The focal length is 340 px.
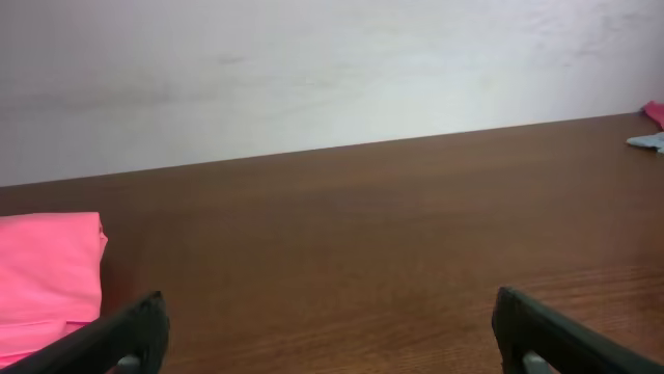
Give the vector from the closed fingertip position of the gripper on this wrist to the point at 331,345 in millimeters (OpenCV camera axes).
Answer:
(0, 96, 181)

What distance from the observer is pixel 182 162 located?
1.968 ft

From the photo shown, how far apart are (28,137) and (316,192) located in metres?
0.474

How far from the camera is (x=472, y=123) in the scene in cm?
66.7

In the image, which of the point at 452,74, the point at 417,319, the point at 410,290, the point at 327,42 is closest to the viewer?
the point at 417,319

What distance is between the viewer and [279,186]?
0.518 metres

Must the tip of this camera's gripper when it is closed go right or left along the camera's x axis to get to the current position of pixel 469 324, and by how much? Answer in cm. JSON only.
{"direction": "right", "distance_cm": 11.7}

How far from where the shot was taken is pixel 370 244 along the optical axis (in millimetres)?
386

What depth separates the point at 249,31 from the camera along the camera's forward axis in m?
0.521

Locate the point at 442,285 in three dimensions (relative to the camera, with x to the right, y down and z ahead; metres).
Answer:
(0.106, 0.094, 0.326)

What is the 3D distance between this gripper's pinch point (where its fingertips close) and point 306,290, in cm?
24.5

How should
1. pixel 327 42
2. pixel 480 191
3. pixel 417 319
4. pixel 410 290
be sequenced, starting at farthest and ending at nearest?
pixel 327 42 > pixel 480 191 > pixel 410 290 > pixel 417 319

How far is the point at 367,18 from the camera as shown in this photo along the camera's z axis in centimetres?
54.2

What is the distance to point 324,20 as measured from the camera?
53.3cm

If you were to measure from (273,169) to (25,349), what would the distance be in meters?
0.377

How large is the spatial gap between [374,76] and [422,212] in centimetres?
27.6

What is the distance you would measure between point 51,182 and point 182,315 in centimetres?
44.3

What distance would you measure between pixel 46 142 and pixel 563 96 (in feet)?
3.113

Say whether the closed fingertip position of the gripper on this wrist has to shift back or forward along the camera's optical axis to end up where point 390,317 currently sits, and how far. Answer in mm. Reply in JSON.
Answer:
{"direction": "forward", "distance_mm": 202}

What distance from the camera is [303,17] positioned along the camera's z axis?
52.5 centimetres

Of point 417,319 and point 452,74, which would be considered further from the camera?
point 452,74

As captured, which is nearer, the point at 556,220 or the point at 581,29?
the point at 556,220

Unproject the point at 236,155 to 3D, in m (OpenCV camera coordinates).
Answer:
(-0.176, -0.059, 0.612)

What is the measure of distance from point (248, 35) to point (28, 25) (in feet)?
0.983

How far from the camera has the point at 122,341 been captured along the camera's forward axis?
0.248 feet

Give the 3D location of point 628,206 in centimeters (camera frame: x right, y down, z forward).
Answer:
(37.5, 2.4, 42.4)

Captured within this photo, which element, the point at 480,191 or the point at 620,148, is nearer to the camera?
the point at 480,191
